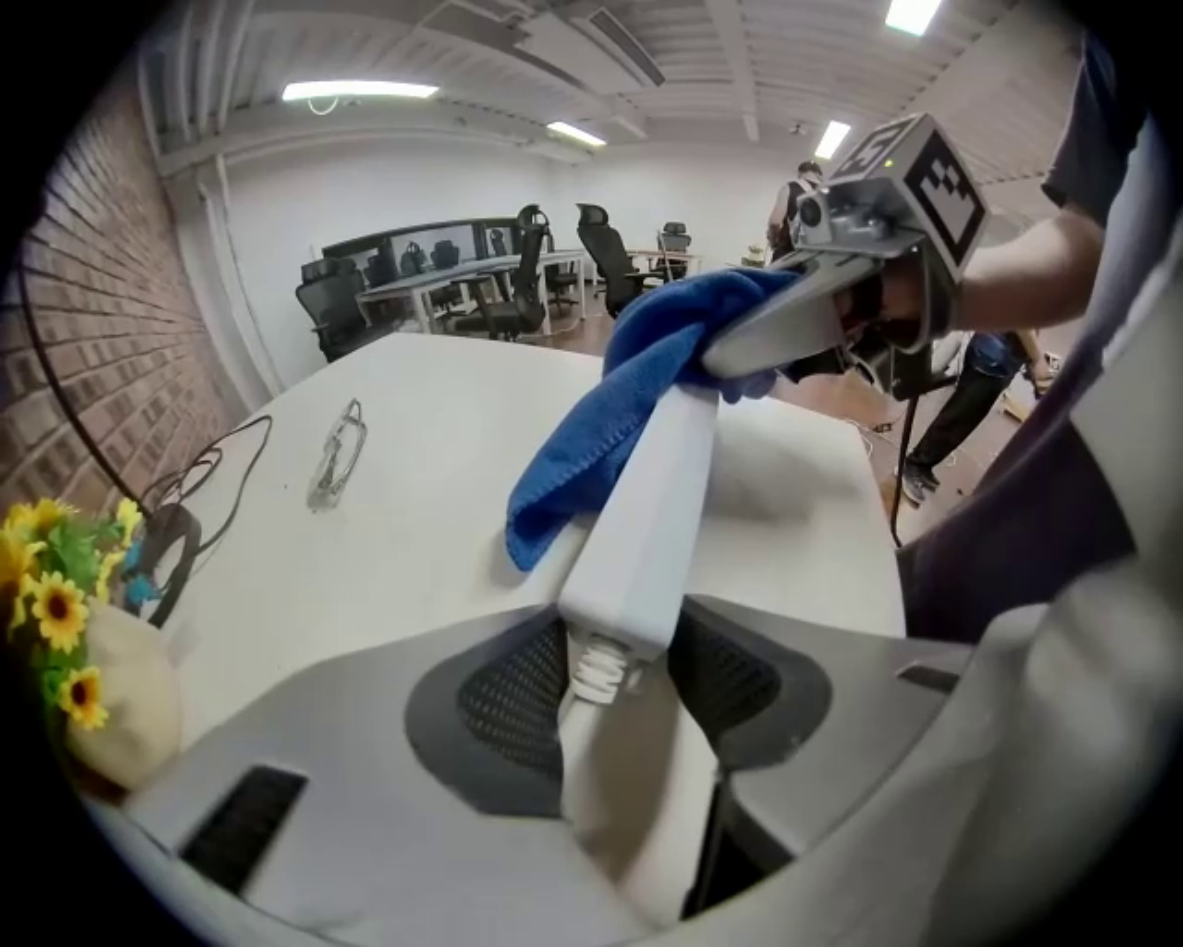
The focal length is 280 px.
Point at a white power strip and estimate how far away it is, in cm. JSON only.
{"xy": [647, 504], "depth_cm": 9.7}
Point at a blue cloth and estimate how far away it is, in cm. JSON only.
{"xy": [610, 393], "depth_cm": 13.0}
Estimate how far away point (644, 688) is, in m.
0.098
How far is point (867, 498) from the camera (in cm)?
16.5
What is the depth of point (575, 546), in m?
0.143
